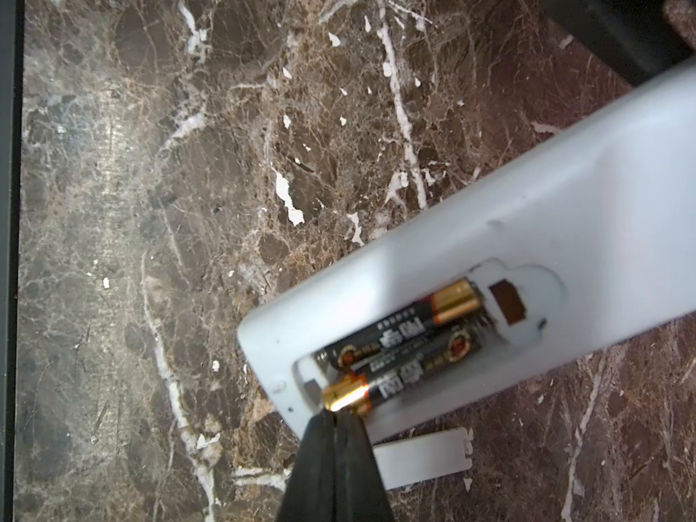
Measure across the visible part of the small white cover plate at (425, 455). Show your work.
Actual size ≈ 2.6 cm
Edges: (420, 435), (430, 479)
Size in pixels = sqrt((430 - 420)^2 + (479 - 435)^2) = 45 px
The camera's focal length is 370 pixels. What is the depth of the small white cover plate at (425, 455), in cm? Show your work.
Distance from the camera = focal length * actual size / size in pixels = 370 * 2.6 / 45 = 21.4 cm
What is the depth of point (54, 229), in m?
0.192
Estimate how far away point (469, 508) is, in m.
0.236
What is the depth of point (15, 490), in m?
0.188
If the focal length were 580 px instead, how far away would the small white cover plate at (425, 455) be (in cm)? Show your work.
Distance from the camera = focal length * actual size / size in pixels = 580 * 2.6 / 45 = 33.5 cm
